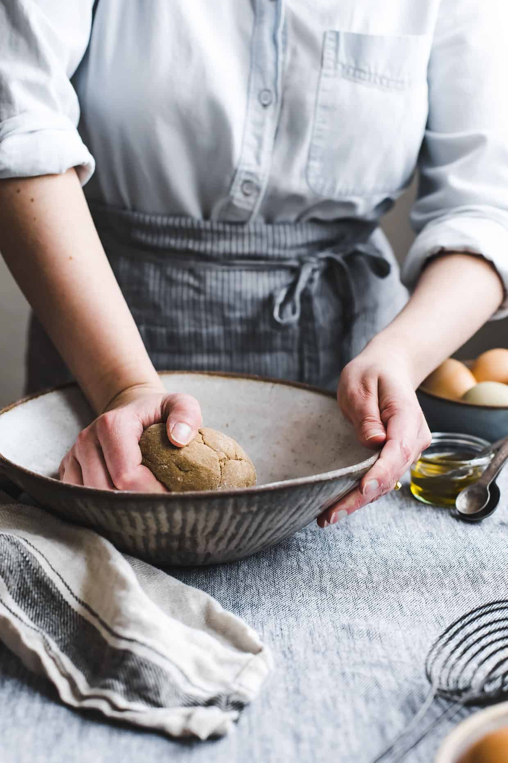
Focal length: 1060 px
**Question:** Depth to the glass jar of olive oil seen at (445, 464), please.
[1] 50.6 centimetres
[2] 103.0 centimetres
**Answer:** 2

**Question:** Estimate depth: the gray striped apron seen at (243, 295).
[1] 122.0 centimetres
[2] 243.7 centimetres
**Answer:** 1

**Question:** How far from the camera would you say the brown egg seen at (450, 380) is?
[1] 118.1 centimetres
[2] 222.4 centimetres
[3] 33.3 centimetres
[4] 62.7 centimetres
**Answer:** 1

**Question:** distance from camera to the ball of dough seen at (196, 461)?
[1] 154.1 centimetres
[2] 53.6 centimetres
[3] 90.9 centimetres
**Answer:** 3

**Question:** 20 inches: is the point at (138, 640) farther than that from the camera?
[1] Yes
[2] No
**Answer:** 1

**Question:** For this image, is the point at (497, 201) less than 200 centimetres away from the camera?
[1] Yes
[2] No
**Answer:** 1

